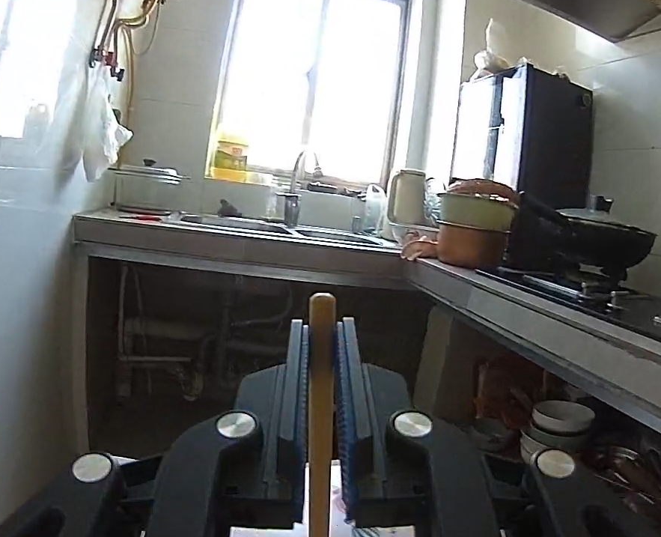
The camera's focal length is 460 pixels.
**Question:** How far would I have to move to get from point <24, 115> to point <516, 189> in a straight line? Answer in centimeters.
**Answer:** Close to 123.8 cm.

**Question:** Give an estimate of the distance between the single wooden chopstick @ <320, 442> and point <518, 448>. Answer in centimeters.
**Answer:** Just about 108.8 cm.

**Question:** From point <37, 249>, how far is point <210, 491>? Answer in centimeters.
**Answer:** Approximately 100.1 cm.

**Question:** Of the single wooden chopstick @ <320, 442> and point <24, 115>, which one is farther from the camera?
**Answer:** Point <24, 115>.

